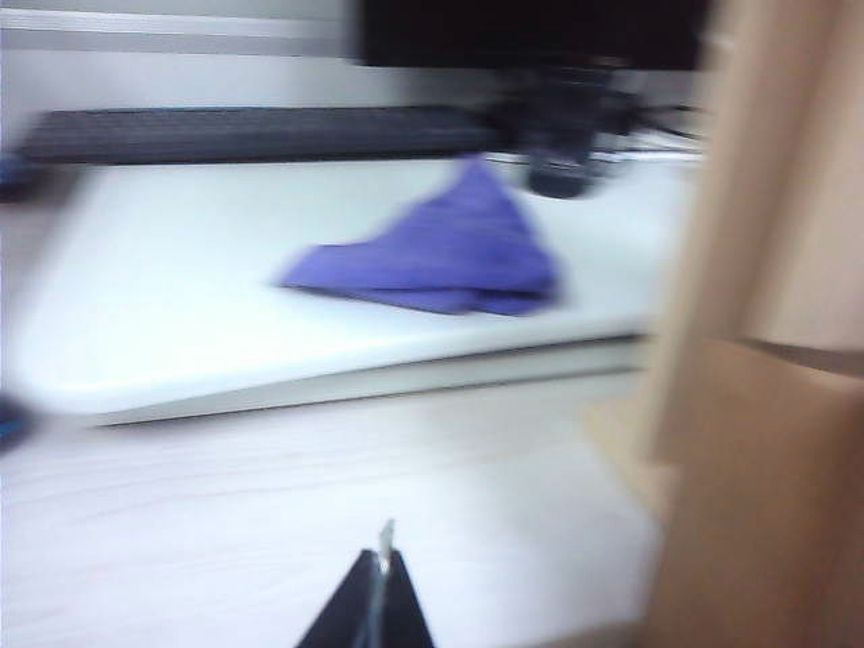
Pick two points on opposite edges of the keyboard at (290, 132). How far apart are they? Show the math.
Actual size ≈ 43.0 cm
Opposite edges: (24, 139), (491, 128)
Apparent size = √((491 − 24)² + (139 − 128)²) = 467 px
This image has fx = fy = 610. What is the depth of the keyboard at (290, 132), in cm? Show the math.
Depth = focal length × actual size / apparent size = 610 × 43.0 / 467 = 56.2 cm
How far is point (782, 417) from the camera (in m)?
0.188
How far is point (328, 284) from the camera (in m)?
0.355
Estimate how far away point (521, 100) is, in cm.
66.3
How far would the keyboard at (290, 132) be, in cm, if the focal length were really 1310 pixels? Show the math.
Depth = focal length × actual size / apparent size = 1310 × 43.0 / 467 = 120.6 cm
